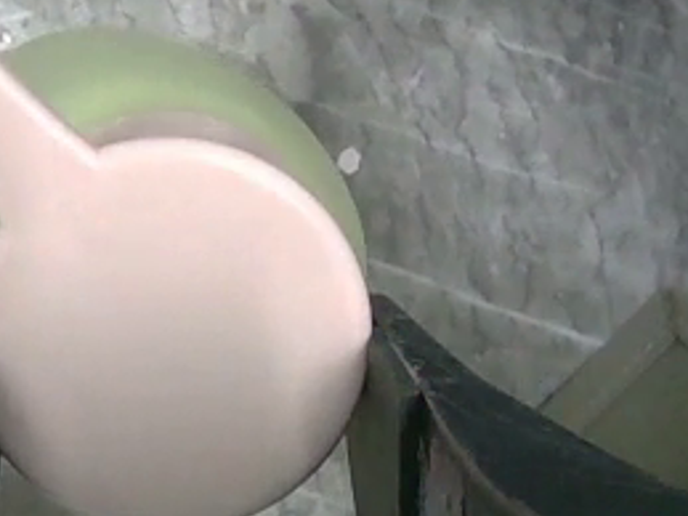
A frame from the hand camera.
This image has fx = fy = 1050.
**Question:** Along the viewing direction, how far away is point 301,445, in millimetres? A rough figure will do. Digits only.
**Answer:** 130

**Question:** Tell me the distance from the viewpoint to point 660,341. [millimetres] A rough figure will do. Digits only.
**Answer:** 328

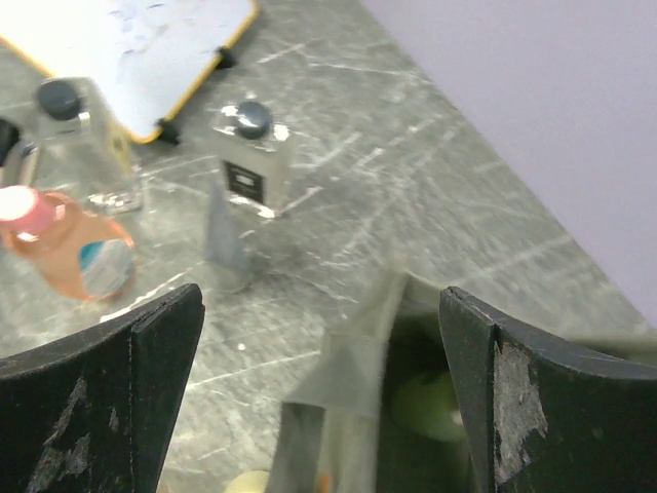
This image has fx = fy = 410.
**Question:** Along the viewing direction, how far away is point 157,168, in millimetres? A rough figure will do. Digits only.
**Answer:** 540

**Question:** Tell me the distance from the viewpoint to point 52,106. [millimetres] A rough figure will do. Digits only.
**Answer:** 353

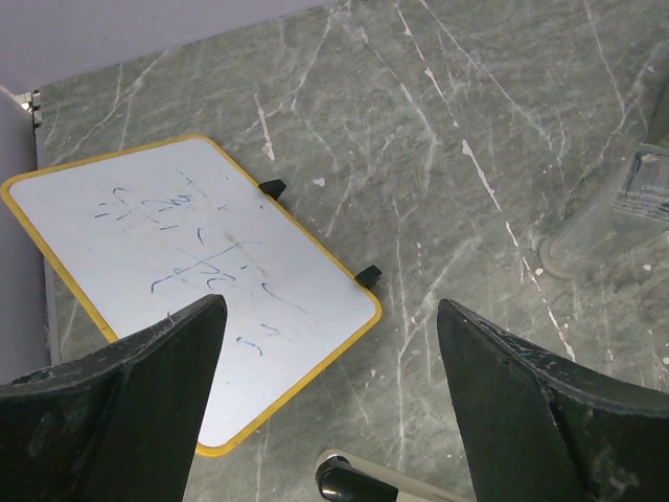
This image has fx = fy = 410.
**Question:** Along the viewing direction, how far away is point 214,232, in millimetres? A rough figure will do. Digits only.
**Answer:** 388

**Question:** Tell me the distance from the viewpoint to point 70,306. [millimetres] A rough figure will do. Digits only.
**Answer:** 452

